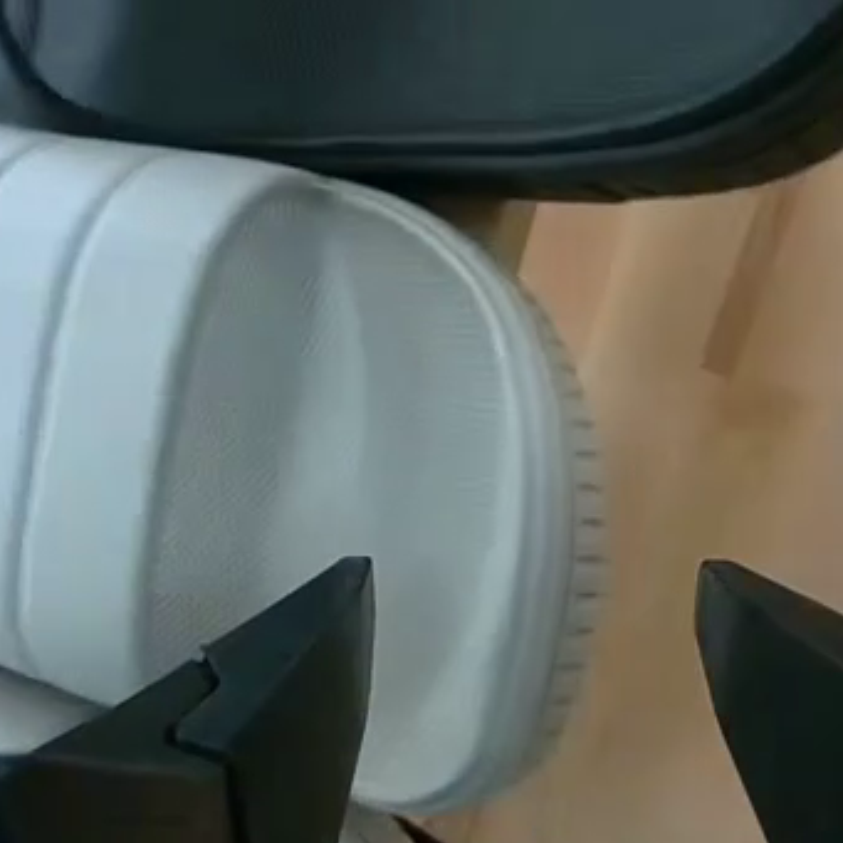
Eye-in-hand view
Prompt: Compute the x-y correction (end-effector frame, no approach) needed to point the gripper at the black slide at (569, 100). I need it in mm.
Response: Roughly 5 mm to the right and 63 mm up.

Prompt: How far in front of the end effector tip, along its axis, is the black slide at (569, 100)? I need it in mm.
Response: Still 26 mm.

